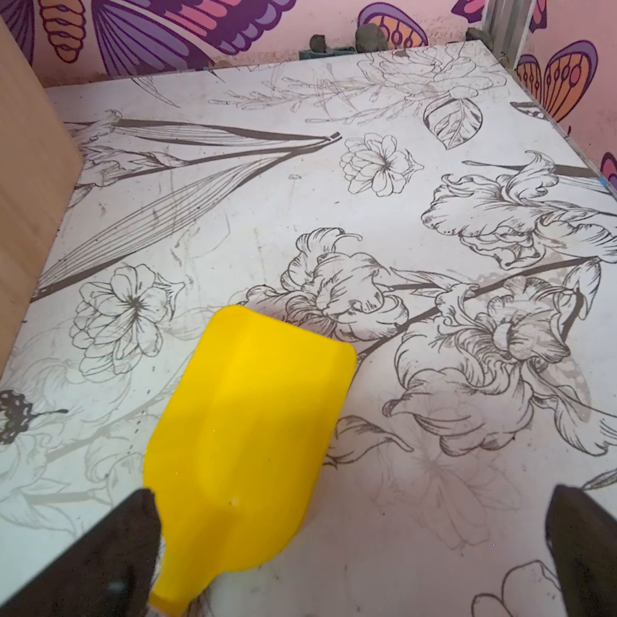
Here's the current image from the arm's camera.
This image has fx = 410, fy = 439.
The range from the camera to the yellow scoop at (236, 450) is 16 cm.
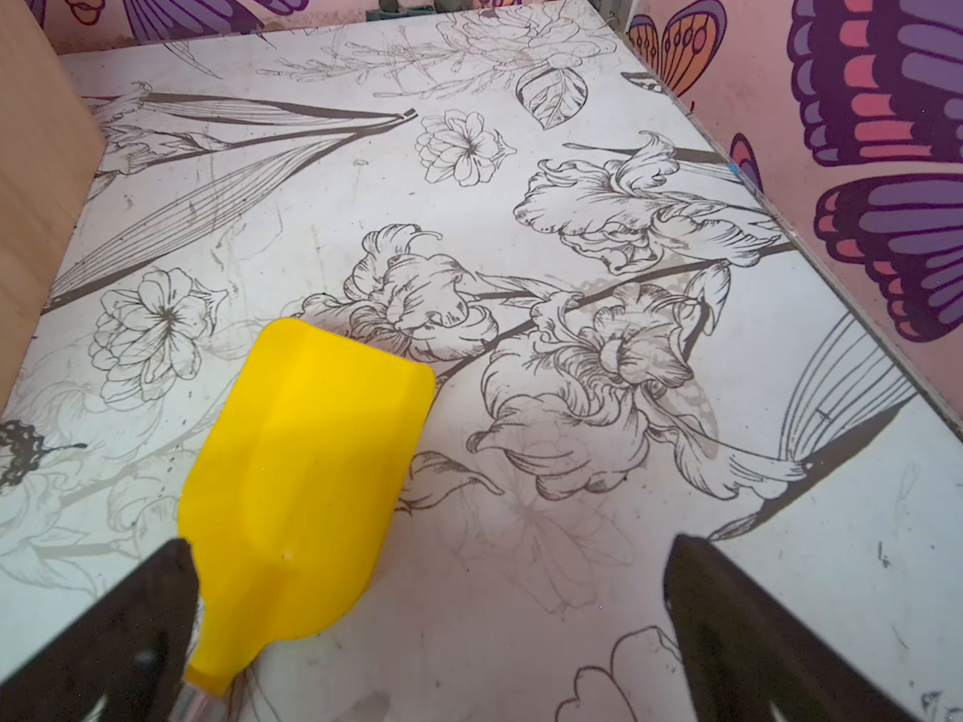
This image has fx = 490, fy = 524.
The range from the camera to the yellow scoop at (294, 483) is 16 cm.
